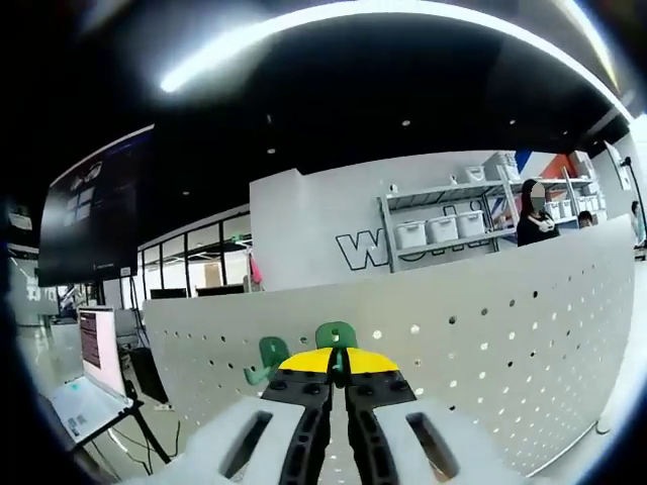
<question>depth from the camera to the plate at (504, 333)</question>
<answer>around 111 millimeters</answer>
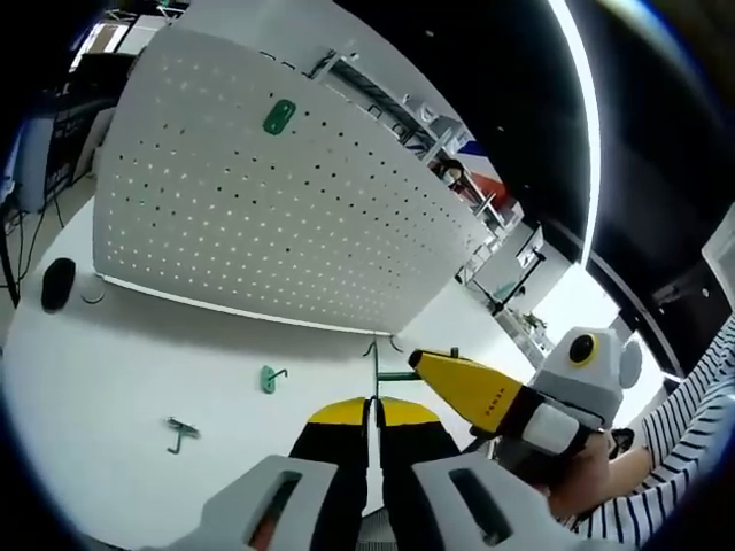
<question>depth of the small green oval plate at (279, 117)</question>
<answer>around 216 millimeters</answer>
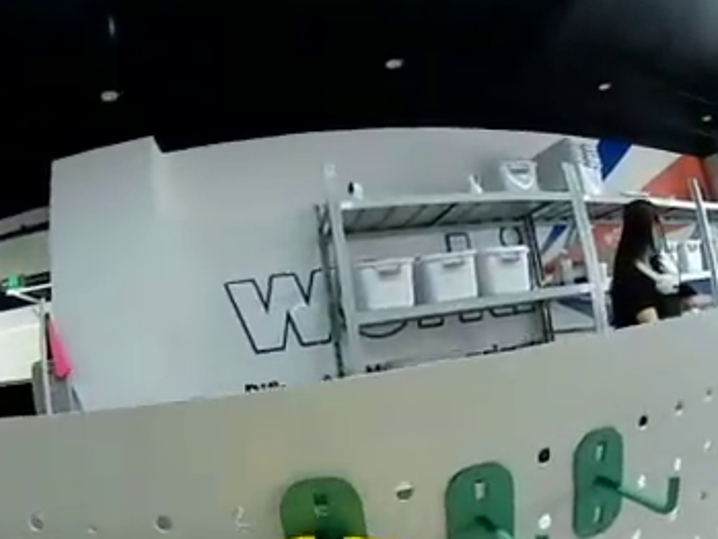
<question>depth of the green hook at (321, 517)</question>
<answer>around 113 millimeters</answer>
